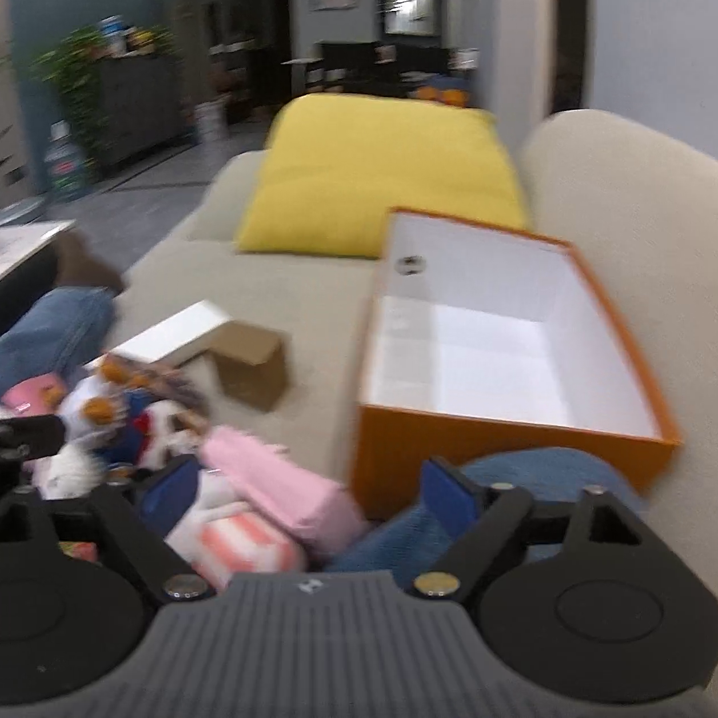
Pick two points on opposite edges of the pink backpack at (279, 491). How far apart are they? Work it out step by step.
Physical size ~ 3.3 cm
Endpoints: (262, 513), (300, 467)
Size in the image = sqrt((300 - 262)**2 + (513 - 467)**2) = 60 px
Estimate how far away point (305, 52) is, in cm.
397.2
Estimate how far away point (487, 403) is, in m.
0.37
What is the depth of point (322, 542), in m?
0.21
